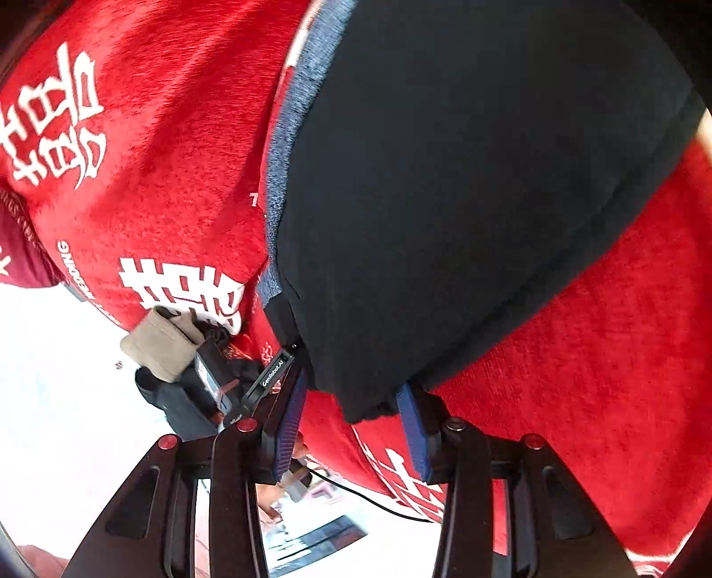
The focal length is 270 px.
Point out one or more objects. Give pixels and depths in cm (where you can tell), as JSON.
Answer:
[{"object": "tan cloth", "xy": [160, 347], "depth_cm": 57.2}, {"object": "pants", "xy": [467, 200], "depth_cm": 7.0}, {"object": "white floor", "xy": [54, 378]}]

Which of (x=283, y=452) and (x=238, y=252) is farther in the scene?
(x=238, y=252)

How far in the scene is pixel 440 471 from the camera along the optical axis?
64 millimetres

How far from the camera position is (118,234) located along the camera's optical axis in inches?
13.13

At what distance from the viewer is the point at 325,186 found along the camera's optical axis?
0.419 ft

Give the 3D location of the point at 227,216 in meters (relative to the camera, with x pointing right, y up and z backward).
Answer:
(-0.188, 0.130, -0.378)

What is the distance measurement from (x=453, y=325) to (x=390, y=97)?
8.5 cm

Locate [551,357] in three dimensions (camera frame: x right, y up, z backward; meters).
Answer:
(0.087, -0.025, -0.093)

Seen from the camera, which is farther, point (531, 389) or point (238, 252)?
point (238, 252)

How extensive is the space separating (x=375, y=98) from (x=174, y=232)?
413mm

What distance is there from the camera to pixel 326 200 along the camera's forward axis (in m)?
0.129

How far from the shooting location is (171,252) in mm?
414

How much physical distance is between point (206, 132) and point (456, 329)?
11.79 inches

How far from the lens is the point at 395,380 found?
0.117 meters

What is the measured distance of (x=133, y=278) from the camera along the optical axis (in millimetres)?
455

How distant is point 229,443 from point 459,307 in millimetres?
84

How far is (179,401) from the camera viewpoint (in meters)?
0.576

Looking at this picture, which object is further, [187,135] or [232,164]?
[232,164]
